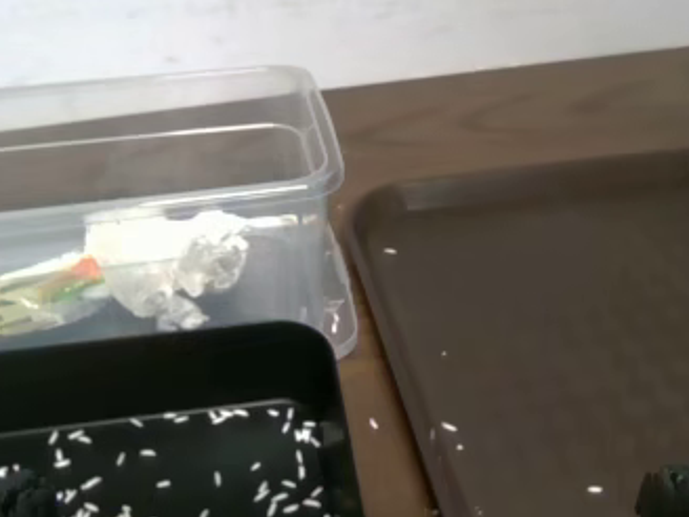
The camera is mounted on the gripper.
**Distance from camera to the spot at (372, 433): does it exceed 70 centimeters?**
no

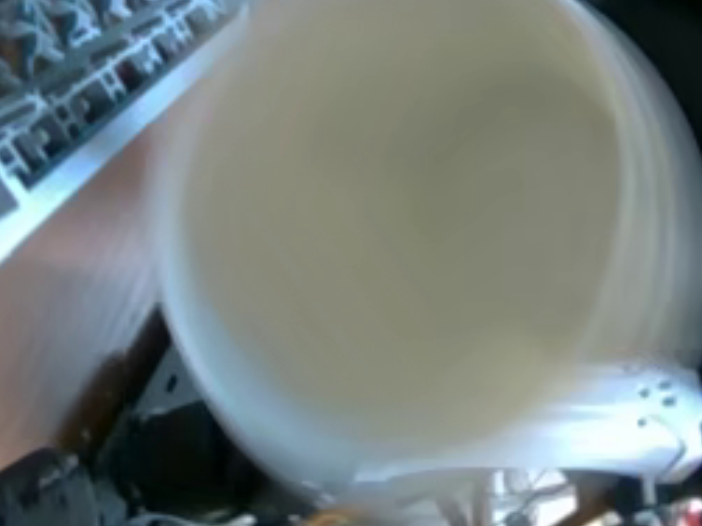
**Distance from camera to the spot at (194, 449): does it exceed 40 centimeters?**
yes

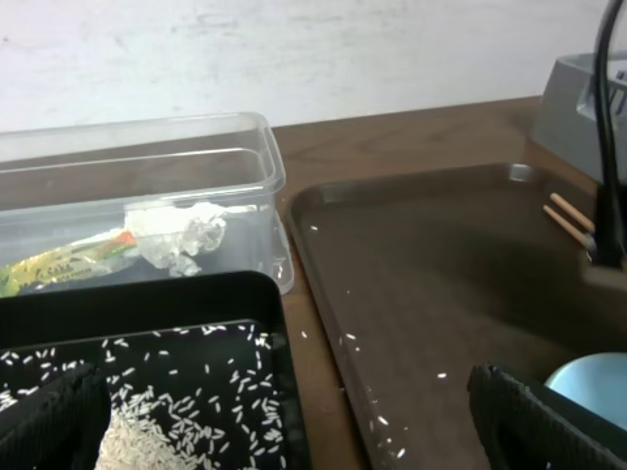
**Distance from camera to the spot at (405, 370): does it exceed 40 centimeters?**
no

